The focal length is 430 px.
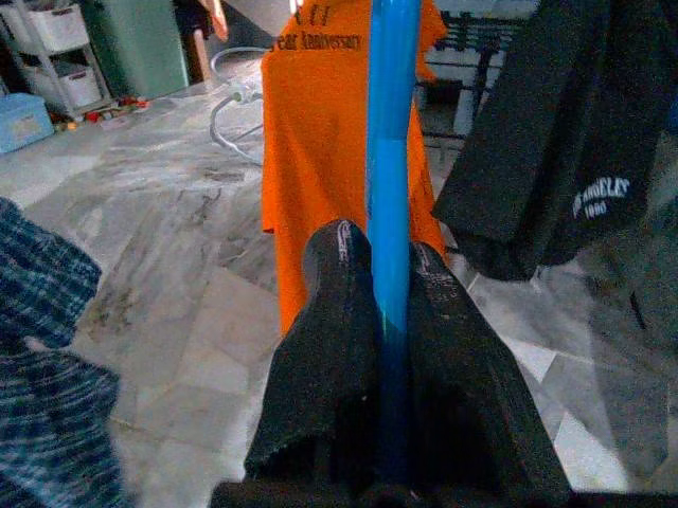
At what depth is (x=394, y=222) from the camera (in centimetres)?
7.5

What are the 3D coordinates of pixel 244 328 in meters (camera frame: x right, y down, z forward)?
(-0.229, 0.193, 1.044)

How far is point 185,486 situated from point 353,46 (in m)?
0.796

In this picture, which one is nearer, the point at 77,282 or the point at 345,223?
the point at 345,223

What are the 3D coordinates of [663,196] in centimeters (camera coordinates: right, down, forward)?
(66.3, -10.8, 87.3)

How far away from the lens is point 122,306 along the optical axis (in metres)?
1.103

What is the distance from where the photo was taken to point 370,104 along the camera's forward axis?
0.274 feet

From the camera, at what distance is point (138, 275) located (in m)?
1.196

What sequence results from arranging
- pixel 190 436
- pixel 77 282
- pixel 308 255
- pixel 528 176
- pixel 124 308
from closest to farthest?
pixel 308 255 → pixel 77 282 → pixel 528 176 → pixel 190 436 → pixel 124 308

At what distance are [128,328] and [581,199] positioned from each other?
997 millimetres

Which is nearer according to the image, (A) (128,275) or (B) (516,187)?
(B) (516,187)

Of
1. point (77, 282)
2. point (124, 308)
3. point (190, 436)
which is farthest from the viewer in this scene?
point (124, 308)

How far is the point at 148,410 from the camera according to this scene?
88.5cm

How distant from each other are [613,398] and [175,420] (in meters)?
0.897

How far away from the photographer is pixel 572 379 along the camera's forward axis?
0.914 m

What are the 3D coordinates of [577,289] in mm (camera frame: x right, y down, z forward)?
(620, 104, 1109)

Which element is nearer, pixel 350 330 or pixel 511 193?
pixel 350 330

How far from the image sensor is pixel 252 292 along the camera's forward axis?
113.9 centimetres

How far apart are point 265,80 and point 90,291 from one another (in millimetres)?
369

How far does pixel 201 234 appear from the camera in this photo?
134.0 centimetres

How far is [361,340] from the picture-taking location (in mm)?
62

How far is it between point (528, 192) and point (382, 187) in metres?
0.494

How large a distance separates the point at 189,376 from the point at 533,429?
3.246ft
